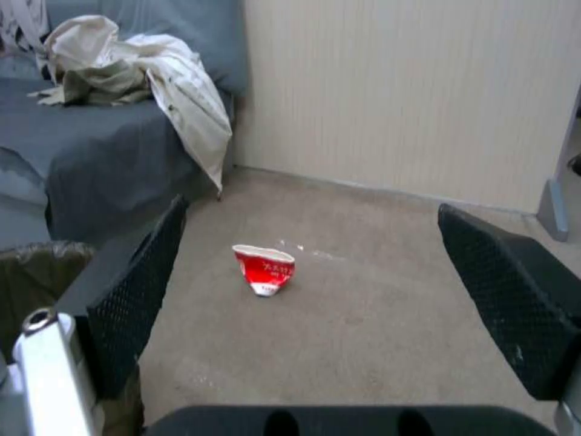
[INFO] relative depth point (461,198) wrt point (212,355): 48.3 cm.
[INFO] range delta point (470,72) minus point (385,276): 18.4 cm.
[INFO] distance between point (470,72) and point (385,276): 60.1 cm.
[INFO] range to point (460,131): 100.4 cm.
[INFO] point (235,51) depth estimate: 110.8 cm.
